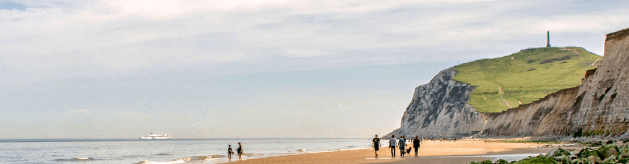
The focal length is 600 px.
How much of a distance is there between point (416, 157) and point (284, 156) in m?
14.4

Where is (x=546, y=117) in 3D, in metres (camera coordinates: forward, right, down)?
(78.45, 28.38, 4.43)

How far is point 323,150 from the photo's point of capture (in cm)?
6918

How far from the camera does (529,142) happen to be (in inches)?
2445

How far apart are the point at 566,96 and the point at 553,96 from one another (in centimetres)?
828

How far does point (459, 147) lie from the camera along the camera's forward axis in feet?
179

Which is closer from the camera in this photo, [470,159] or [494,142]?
[470,159]

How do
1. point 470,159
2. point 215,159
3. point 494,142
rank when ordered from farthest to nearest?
point 494,142 > point 215,159 > point 470,159

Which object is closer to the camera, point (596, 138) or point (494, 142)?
point (596, 138)

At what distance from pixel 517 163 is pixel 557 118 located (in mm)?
66775

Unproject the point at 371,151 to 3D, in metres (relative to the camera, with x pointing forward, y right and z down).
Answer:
(48.88, 4.45, 5.59)

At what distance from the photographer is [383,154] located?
40.7 meters

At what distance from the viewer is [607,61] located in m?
58.8

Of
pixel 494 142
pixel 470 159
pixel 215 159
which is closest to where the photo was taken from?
pixel 470 159

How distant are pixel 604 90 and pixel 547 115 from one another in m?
26.2

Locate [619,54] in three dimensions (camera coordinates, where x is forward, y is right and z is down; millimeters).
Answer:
(56552, 26485, -2391)

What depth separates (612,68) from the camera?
56.0 m

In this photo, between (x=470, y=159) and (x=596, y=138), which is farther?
(x=596, y=138)

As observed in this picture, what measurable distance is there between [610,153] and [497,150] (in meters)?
28.8

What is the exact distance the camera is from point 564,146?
130 ft

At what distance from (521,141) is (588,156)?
2278 inches

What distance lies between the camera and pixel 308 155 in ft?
156

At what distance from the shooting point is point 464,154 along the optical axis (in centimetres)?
3775
